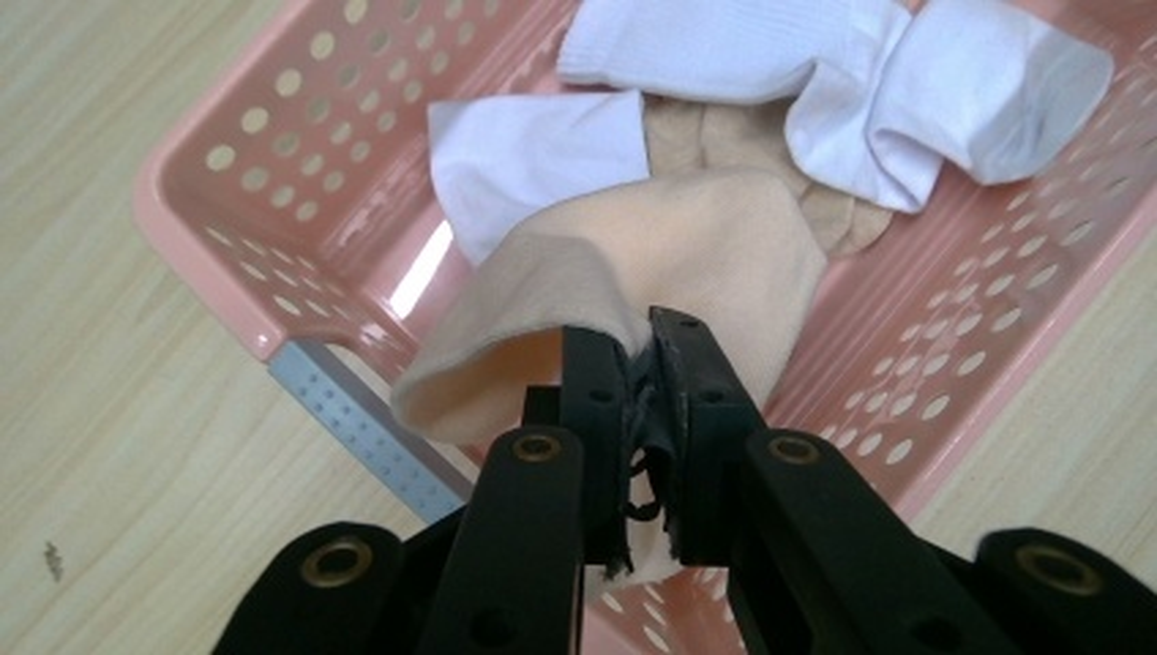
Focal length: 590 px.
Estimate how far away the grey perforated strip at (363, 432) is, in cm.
14.2
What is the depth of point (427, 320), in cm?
23.5
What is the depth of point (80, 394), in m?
0.24
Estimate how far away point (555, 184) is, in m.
0.22
